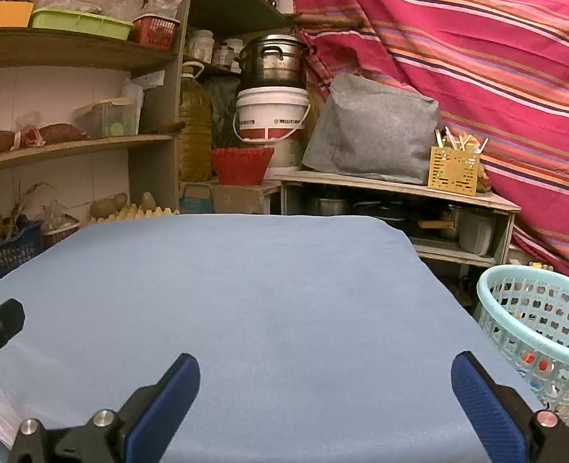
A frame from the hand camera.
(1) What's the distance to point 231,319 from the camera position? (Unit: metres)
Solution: It's roughly 0.294 metres from the lens.
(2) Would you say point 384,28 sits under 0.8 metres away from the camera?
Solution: no
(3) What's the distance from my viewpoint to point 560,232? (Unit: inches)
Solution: It's roughly 36.3 inches from the lens.
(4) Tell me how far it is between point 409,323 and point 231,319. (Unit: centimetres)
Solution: Close to 17.7 centimetres.
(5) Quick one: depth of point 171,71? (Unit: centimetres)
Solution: It's about 93.3 centimetres away.
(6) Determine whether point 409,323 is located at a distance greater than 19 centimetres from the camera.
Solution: yes
